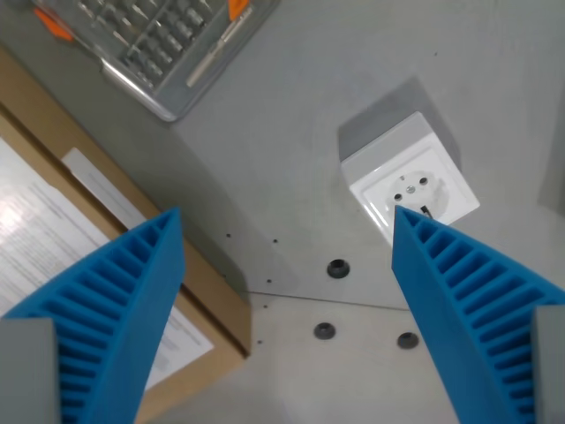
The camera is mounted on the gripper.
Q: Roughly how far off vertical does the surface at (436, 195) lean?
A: 52 degrees
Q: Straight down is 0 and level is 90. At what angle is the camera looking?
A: 26 degrees
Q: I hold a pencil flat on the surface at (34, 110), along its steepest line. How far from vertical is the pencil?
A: 1 degree
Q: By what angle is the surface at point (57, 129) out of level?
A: 87 degrees
